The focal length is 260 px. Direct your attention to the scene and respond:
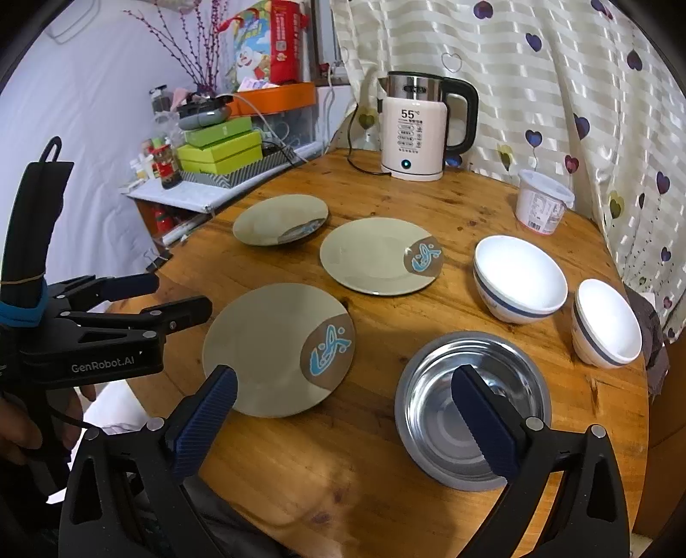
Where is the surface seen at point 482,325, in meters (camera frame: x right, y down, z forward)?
(0.149, 0.036, 0.250)

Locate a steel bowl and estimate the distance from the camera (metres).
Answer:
(437, 417), 0.188 metres

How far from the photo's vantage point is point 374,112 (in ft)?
2.063

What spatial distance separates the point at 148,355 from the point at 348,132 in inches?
26.75

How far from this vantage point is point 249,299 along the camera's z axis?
277 mm

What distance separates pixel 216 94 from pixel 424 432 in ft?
3.687

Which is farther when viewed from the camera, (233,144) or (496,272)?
(233,144)

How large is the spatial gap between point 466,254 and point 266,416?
0.312 meters

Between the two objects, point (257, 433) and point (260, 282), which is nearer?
point (257, 433)

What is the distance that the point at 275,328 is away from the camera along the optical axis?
25.8cm

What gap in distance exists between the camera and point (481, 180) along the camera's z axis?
531mm

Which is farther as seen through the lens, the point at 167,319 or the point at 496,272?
the point at 496,272

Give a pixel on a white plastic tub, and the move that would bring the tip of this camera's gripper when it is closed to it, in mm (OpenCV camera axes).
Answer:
(543, 202), offset (335, -186, 199)

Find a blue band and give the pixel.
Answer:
(511, 308)

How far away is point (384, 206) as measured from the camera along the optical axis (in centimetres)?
42.7

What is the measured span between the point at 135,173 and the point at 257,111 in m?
0.639

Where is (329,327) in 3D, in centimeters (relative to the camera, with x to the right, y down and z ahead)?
(-1.3, 3.4, 25.1)

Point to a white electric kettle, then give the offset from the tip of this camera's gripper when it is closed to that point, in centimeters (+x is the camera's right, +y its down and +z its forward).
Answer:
[416, 129], offset (14.4, -35.3, 30.1)

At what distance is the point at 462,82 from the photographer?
1.171 feet

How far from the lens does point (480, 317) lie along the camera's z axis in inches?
10.15

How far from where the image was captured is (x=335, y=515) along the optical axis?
14.0 cm
